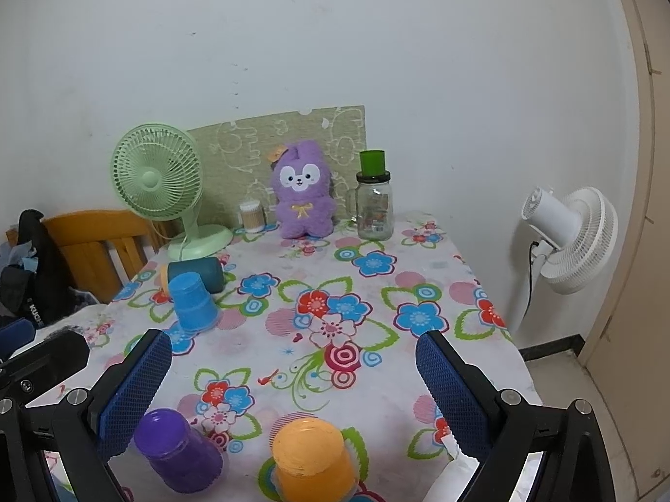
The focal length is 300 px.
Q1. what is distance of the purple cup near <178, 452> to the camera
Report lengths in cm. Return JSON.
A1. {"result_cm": 18.6}

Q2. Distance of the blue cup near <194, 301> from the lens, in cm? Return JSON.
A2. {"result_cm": 42.1}

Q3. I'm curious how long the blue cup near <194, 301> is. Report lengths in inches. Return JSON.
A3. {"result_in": 3.7}

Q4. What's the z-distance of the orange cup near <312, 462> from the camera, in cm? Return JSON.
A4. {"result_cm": 17.1}

